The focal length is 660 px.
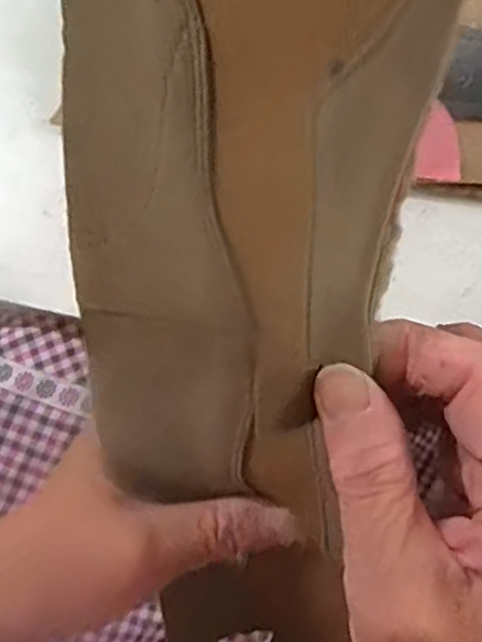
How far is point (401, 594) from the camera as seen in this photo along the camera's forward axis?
0.559 ft

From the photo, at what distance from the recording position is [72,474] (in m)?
0.26

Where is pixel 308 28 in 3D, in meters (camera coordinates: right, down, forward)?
(0.017, -0.075, 0.159)

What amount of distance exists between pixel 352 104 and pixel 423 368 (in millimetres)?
73

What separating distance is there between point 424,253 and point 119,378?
22.2 cm

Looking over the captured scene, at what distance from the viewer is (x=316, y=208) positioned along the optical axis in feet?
0.56

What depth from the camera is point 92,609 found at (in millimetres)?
245

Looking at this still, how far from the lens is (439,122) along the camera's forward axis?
1.225 feet

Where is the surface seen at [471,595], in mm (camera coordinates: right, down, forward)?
(56, 65, 173)

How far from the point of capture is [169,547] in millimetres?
245

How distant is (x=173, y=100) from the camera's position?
0.18 m

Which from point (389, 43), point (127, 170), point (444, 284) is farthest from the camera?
point (444, 284)

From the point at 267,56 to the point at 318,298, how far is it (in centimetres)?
6.7

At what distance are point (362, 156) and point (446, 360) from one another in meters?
0.06

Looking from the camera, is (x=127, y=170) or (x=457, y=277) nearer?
(x=127, y=170)

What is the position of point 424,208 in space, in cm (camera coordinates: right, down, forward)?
(11.2, -7.0, 39.4)

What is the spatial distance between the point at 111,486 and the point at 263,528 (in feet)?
0.19

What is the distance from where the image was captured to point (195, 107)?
0.595 feet

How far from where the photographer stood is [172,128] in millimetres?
186

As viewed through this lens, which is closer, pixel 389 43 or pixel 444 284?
pixel 389 43

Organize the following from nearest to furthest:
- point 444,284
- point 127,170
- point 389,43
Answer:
point 389,43, point 127,170, point 444,284

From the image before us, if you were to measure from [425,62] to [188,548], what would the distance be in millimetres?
182

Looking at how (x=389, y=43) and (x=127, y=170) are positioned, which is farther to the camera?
(x=127, y=170)
